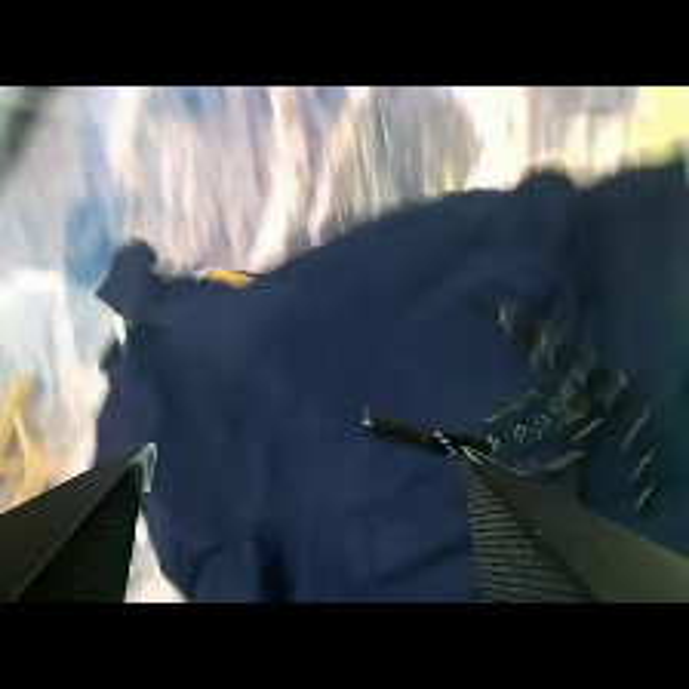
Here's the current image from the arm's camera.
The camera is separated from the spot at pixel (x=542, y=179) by 33.5 centimeters.
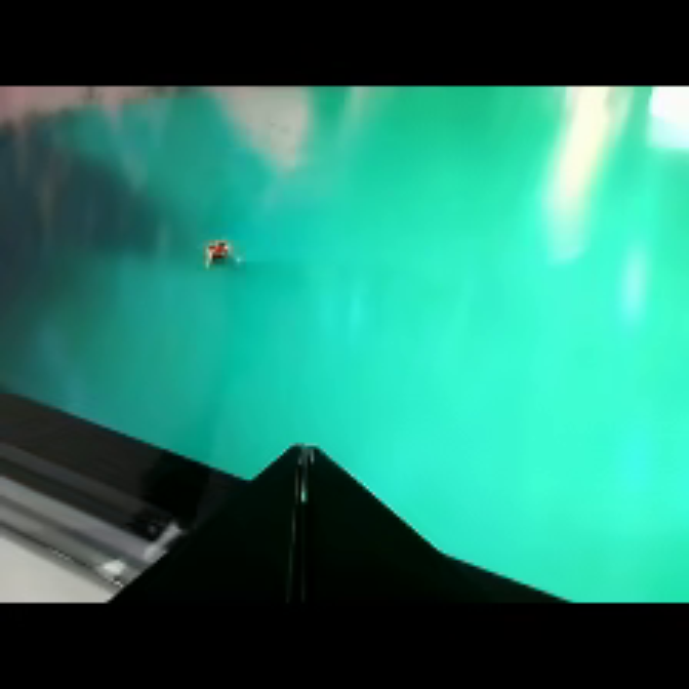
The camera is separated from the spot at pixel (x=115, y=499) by 54.0 centimeters.
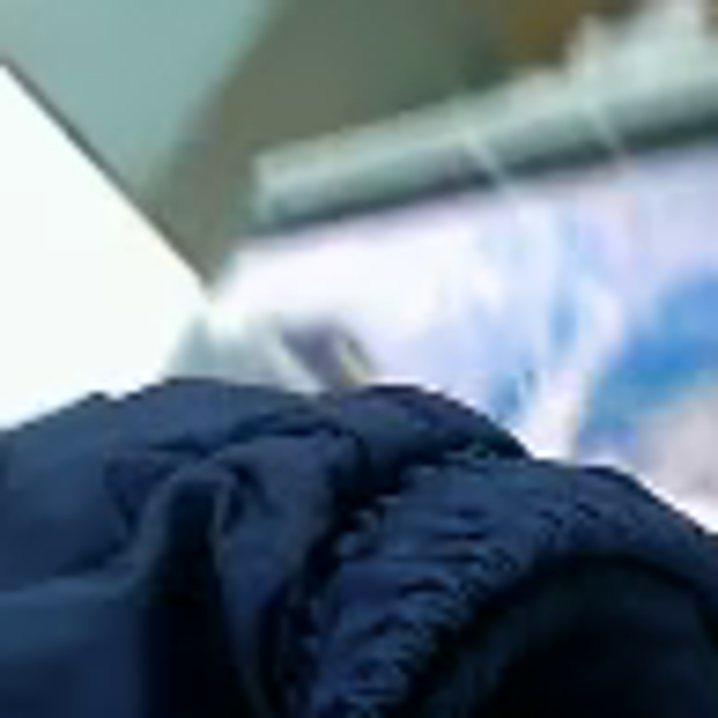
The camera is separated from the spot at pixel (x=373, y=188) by 144.3 centimeters.
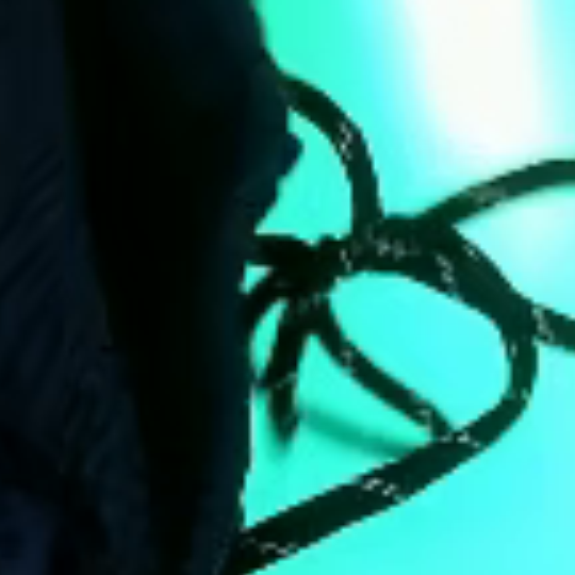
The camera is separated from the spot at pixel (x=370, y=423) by 23.2 centimeters.
